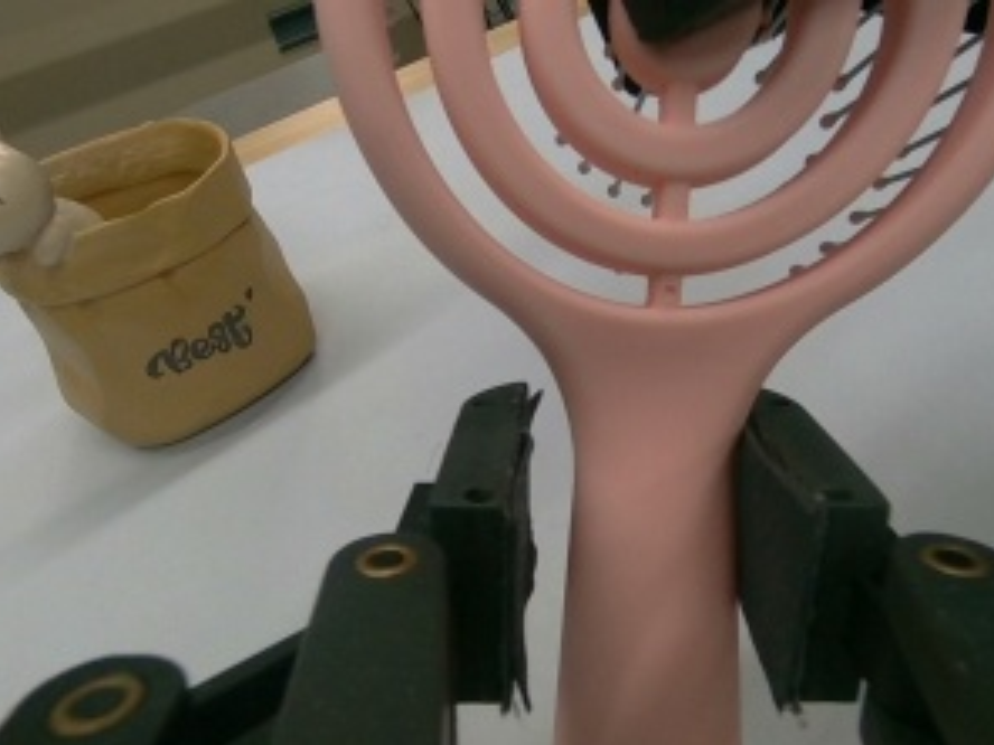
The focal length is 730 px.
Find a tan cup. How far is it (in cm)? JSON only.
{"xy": [169, 310], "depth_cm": 21.3}
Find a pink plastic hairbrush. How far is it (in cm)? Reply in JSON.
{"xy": [663, 360], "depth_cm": 7.8}
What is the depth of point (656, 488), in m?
0.083
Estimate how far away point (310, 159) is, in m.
0.384
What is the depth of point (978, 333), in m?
0.226
